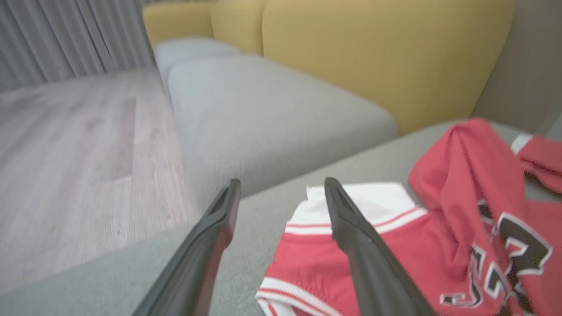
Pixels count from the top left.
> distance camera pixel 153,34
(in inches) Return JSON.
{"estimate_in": 80.6}
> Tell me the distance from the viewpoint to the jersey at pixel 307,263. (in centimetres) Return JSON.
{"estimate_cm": 20.2}
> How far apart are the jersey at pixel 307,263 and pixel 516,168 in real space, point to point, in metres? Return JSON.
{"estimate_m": 0.240}
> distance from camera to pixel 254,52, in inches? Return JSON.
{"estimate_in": 56.2}
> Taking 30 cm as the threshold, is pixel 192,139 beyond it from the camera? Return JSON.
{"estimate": true}
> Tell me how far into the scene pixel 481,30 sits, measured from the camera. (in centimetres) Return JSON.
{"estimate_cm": 50.2}
